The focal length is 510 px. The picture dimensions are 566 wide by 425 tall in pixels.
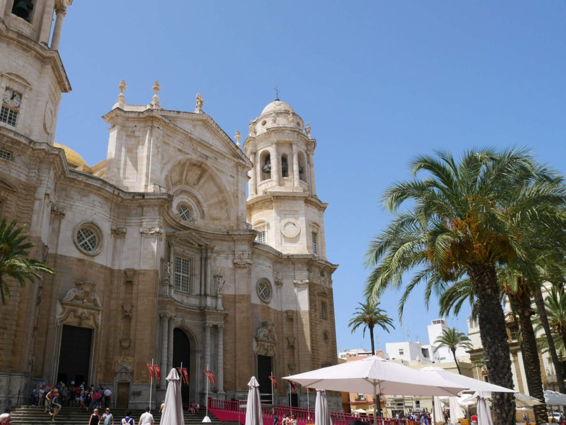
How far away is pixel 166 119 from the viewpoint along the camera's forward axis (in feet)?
111

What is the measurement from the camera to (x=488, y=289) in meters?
16.1

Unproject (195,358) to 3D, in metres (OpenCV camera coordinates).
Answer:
(-5.72, 9.51, 33.29)

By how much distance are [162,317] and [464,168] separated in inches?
788

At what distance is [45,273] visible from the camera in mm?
25441

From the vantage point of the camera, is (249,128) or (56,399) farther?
(249,128)

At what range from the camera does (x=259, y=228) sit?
4395 cm

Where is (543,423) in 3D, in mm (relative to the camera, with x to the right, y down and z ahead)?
(11177, 9037, 21799)

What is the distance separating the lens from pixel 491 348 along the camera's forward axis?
1557 centimetres

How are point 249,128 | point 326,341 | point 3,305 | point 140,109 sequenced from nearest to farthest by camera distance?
point 3,305 → point 140,109 → point 326,341 → point 249,128

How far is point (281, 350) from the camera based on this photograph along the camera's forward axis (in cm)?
3841

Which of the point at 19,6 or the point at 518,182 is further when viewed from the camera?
the point at 19,6

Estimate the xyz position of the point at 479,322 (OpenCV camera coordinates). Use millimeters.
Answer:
(6187, 3462, 15974)

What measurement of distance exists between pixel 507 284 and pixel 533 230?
7020 mm

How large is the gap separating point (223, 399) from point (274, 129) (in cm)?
2375

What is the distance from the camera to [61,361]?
25624 mm

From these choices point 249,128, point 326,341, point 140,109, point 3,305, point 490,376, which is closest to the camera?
point 490,376

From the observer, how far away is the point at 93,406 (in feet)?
79.9

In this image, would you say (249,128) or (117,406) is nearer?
(117,406)

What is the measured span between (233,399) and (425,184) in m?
21.8

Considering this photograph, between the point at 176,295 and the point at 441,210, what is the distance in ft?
68.6

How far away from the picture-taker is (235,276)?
36.4 metres

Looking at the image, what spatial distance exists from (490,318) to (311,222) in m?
28.4
